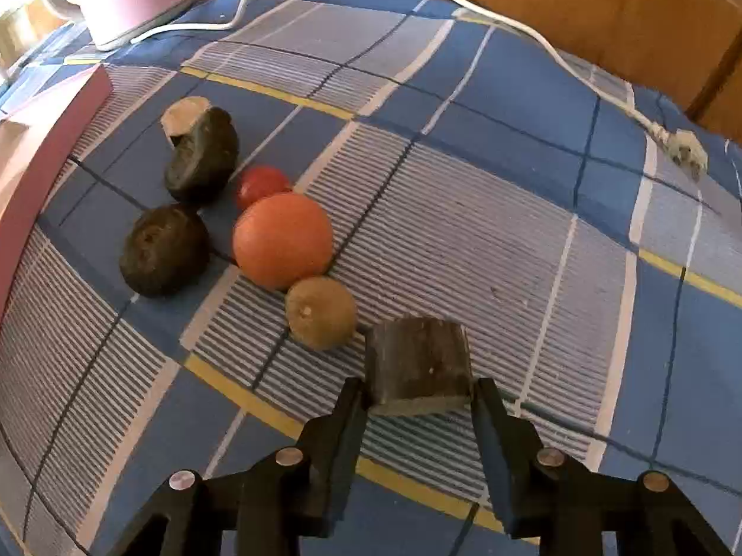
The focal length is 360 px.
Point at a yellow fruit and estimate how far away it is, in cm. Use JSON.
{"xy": [319, 306], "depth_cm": 12.0}
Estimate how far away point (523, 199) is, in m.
0.179
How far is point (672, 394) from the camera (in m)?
0.142
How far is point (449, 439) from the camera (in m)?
0.126
